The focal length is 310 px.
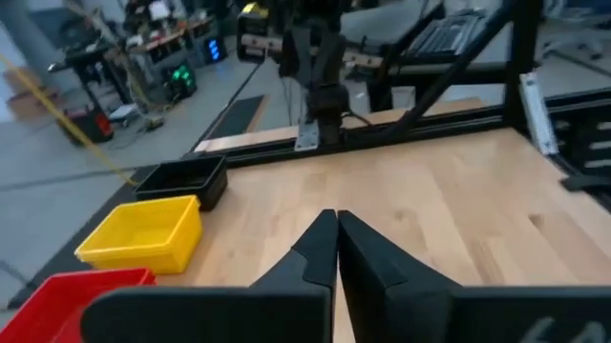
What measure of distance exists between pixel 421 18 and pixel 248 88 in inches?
133.98

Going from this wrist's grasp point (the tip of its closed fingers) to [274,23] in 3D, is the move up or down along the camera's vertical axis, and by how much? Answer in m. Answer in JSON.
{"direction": "up", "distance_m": 0.196}

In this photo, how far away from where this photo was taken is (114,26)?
3718mm

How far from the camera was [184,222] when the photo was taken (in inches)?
18.37

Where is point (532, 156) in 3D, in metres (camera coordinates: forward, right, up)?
(0.522, 0.383, 0.030)

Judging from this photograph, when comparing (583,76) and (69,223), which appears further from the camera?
(583,76)

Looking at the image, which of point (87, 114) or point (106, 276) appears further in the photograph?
point (87, 114)

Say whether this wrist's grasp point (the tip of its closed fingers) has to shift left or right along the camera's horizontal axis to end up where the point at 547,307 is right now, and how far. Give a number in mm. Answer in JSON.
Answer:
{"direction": "right", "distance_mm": 17}

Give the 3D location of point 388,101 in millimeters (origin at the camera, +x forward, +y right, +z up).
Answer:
(869, 225, 205)

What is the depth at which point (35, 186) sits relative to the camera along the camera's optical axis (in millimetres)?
2978

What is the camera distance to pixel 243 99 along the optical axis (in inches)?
151.49

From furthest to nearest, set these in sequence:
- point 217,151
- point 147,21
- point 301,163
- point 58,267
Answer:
1. point 147,21
2. point 58,267
3. point 217,151
4. point 301,163

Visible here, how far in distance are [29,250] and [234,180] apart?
2.294m

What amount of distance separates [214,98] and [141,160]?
155.5 cm

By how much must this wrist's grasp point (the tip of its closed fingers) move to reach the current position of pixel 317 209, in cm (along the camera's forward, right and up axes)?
(41.8, 0.6, -4.0)

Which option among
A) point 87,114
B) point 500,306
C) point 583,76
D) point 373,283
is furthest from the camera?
point 87,114

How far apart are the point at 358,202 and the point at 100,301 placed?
1.631 ft

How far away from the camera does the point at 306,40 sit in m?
0.341

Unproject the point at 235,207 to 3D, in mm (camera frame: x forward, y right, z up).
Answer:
(584, -137, -62)

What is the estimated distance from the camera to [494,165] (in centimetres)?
52.7

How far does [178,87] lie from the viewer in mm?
4254

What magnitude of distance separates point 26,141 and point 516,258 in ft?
18.998

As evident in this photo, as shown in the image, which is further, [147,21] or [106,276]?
[147,21]

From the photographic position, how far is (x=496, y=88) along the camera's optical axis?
75.8 centimetres

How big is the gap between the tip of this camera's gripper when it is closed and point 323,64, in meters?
0.264

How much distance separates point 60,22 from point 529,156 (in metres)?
4.525

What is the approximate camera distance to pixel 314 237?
8.2 centimetres
